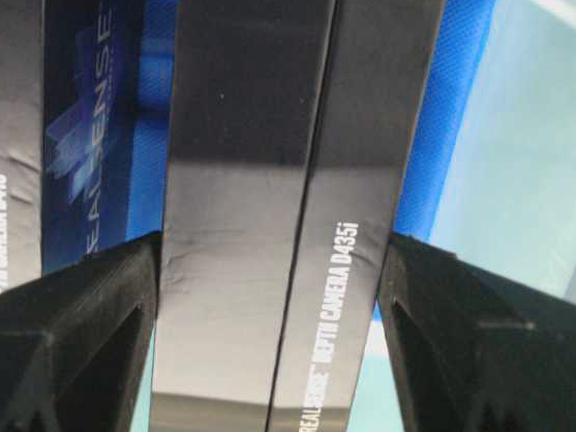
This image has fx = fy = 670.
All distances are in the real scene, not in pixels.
How far do you reckon pixel [126, 329] is from pixel [327, 134]?
About 55 mm apart.

Figure out whether pixel [81, 222] or pixel [337, 9] is nearer the camera.
The closer one is pixel [337, 9].

distance from pixel [499, 229] to pixel [81, 222]?
121 mm or so.

Can you tell how far pixel [126, 329] is from the camera?
That's 130 mm.

What's the depth of pixel [327, 134] in this frame?
Around 134 mm.

